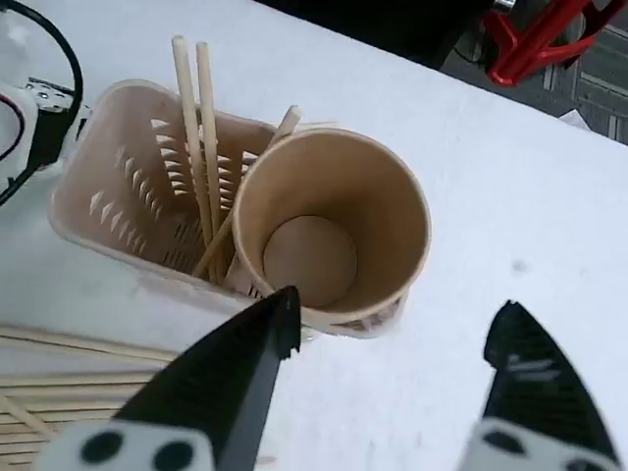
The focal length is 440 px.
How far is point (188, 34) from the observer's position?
0.37 m

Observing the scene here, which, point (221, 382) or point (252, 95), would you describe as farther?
point (252, 95)

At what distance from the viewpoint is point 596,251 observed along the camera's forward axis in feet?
1.27

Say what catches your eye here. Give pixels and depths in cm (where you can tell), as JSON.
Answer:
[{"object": "red stand", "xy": [539, 38], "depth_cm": 117.0}, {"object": "cup", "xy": [325, 225]}]

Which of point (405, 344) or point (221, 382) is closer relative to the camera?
point (221, 382)

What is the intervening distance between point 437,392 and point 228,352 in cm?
27.1

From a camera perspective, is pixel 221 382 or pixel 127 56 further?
pixel 127 56

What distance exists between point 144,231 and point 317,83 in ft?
0.62

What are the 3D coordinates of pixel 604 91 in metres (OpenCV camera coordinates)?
(0.867, -0.446, 1.371)

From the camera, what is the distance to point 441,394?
334mm

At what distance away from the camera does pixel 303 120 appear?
0.37 metres

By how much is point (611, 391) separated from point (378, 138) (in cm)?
28.1

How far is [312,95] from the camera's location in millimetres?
375

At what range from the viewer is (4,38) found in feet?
1.10

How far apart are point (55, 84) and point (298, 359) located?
0.28 metres

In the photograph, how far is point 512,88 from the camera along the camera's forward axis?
4.307 feet

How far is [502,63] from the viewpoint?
128.5 centimetres

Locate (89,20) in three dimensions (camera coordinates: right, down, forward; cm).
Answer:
(-18.8, -17.2, 35.4)
